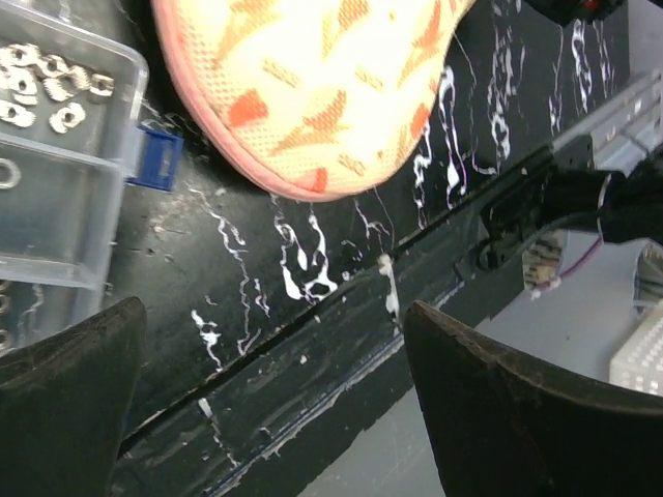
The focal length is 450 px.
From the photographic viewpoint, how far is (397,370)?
38.1 cm

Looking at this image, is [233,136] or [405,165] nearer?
[233,136]

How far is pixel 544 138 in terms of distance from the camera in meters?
0.47

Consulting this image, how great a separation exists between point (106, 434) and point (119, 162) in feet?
0.38

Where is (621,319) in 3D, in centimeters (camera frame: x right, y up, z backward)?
(42.3, -10.5, -70.3)

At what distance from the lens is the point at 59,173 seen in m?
0.20

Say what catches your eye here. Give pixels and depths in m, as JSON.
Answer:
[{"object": "bag", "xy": [306, 93], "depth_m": 0.227}]

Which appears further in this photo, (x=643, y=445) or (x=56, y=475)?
(x=56, y=475)

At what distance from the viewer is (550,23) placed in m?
0.45

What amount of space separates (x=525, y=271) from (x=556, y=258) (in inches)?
2.29

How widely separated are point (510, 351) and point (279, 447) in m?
0.25

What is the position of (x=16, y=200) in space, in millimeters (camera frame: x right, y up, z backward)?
(-141, 22, -185)

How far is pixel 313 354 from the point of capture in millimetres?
320

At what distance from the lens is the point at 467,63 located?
0.38 meters

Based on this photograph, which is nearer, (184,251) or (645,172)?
(184,251)

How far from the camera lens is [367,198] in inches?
12.93

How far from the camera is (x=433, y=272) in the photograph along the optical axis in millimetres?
393

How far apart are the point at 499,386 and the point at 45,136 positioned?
0.20 metres
